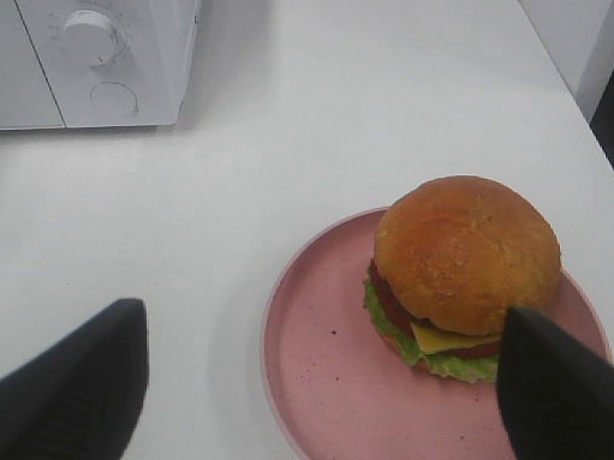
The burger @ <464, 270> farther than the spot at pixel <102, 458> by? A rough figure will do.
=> 8 inches.
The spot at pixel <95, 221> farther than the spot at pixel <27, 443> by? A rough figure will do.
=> 15 inches.
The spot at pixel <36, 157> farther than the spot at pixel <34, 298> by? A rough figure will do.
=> 3 inches.
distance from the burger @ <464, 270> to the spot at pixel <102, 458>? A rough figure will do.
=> 10 inches.
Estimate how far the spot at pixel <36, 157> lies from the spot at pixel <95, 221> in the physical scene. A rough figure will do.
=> 4 inches.
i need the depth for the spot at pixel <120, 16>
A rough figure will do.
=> 17 inches.
